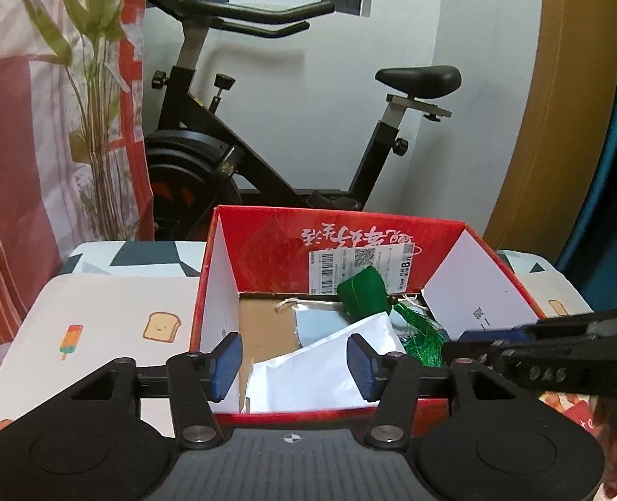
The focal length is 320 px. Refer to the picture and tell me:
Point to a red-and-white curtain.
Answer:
(9, 156)

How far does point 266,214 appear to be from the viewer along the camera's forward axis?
1.065 feet

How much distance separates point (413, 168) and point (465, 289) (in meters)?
0.95

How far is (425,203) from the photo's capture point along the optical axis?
1.10m

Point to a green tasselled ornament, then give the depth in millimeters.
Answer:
[363, 295], 344 millimeters

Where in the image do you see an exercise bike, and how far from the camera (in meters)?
(256,156), 0.847 meters

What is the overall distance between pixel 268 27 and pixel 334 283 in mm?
918

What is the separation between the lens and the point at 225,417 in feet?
0.45

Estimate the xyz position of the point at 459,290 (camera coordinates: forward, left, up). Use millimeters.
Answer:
(353, -184, -47)

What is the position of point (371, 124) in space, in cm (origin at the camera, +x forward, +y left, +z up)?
(109.8, -23.6, 46.8)

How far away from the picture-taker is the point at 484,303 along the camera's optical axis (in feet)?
1.02

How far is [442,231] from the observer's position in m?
0.37

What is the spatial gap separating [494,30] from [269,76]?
29.25 inches

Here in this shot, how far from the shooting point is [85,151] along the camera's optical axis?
0.42 meters

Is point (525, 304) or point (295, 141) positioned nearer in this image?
point (525, 304)

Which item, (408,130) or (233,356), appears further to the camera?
(408,130)

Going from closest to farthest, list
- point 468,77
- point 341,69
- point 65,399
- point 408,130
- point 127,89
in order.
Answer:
1. point 65,399
2. point 127,89
3. point 468,77
4. point 341,69
5. point 408,130

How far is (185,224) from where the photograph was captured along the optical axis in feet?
2.90

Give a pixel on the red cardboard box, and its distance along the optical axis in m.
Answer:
[341, 220], 0.341 m

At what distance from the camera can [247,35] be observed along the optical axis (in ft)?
2.87

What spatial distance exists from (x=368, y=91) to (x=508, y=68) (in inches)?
20.83

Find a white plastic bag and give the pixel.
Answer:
(311, 378)
